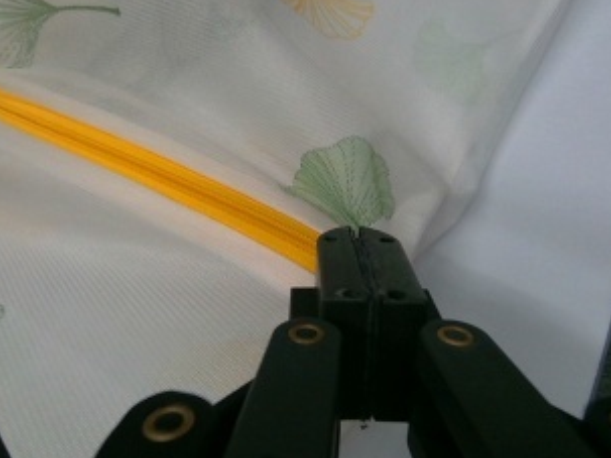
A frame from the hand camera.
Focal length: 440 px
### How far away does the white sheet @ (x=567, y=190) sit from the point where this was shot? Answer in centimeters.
15.5 centimeters.

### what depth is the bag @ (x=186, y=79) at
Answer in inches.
7.7 inches.

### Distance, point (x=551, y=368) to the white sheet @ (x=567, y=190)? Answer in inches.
About 2.5 inches, straight-line.

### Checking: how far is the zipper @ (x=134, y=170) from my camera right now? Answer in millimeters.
Approximately 186 millimeters.

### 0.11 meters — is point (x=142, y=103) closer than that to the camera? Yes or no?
no

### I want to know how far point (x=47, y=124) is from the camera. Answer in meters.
0.206 meters or so.

